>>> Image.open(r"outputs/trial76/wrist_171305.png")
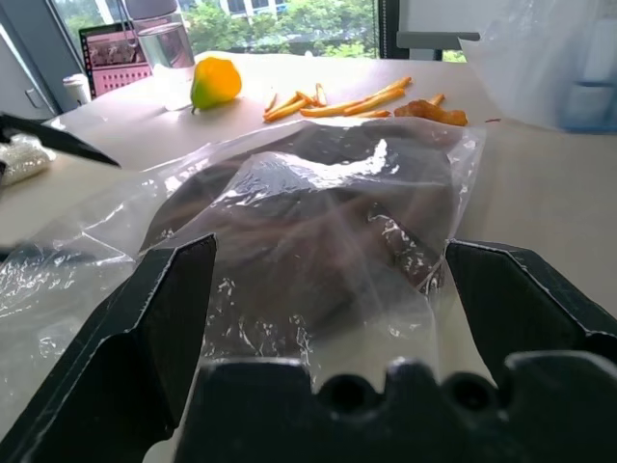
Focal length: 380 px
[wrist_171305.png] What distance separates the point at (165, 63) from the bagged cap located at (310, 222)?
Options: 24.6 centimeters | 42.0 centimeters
42.0 centimeters
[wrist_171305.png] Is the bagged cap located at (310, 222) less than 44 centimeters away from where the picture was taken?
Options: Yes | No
Yes
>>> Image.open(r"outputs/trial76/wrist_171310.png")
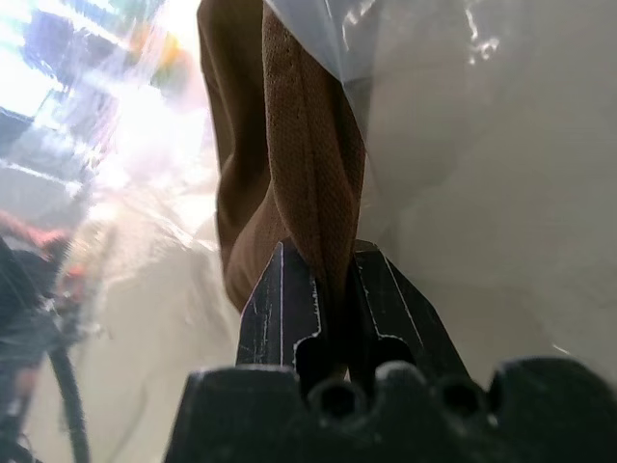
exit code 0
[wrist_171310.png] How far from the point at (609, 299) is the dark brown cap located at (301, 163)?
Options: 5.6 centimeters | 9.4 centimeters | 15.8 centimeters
9.4 centimeters
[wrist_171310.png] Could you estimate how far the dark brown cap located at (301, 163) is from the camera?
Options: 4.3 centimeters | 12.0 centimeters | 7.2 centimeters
7.2 centimeters
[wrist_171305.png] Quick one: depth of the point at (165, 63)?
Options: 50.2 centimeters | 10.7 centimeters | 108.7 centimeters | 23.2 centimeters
50.2 centimeters
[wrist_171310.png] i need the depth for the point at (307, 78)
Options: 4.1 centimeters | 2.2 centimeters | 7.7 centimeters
7.7 centimeters
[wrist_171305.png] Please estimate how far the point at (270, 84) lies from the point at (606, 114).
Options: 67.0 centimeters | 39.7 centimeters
39.7 centimeters
